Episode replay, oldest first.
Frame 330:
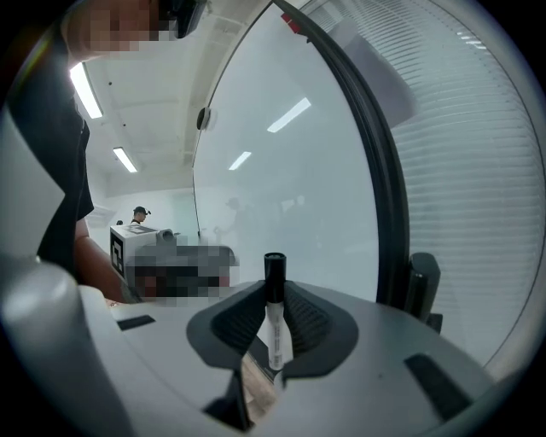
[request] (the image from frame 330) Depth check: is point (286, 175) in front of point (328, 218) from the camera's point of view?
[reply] no
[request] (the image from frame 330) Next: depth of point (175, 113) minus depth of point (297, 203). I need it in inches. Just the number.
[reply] 61.0
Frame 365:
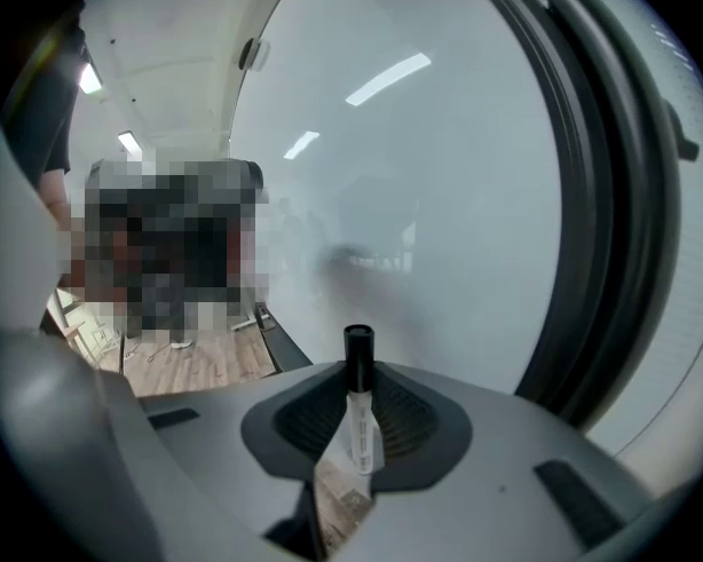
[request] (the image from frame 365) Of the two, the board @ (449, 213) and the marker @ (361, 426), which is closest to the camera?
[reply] board
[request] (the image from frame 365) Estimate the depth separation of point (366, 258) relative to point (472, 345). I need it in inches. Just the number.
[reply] 1.9
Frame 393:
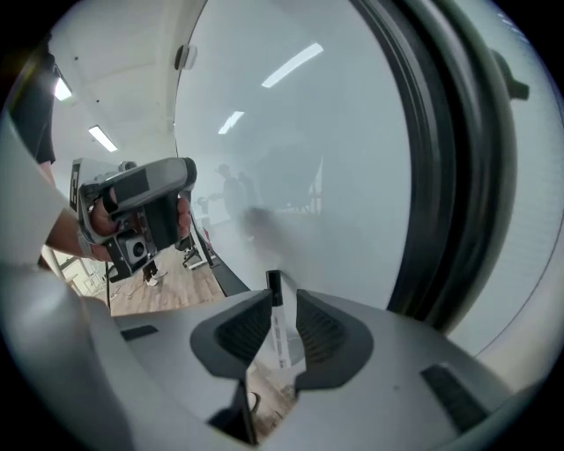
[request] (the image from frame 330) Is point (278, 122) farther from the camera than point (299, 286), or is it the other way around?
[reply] point (278, 122)
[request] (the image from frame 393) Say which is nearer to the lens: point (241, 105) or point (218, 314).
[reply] point (218, 314)
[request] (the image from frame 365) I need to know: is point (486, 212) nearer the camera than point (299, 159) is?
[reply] yes
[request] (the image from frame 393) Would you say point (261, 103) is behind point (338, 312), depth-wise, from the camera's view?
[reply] yes
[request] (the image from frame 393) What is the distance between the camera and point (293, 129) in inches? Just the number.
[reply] 3.5
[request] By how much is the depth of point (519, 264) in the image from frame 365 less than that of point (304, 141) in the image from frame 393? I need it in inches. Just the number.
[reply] 1.2
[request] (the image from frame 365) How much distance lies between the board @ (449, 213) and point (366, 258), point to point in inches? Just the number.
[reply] 2.8
